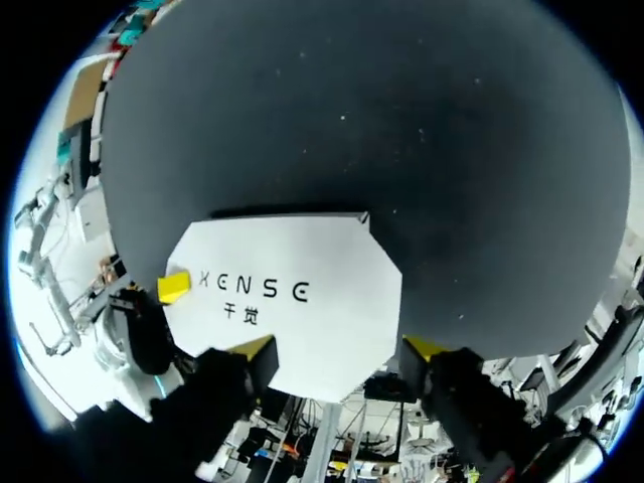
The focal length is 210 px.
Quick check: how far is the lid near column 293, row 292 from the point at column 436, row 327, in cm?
19 cm

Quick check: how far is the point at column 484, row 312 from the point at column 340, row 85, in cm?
29 cm

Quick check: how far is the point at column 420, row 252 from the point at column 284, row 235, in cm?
13 cm

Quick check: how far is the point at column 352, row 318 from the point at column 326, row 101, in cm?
19 cm

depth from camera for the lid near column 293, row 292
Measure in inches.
6 in

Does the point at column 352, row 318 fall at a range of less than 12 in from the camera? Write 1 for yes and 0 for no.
1

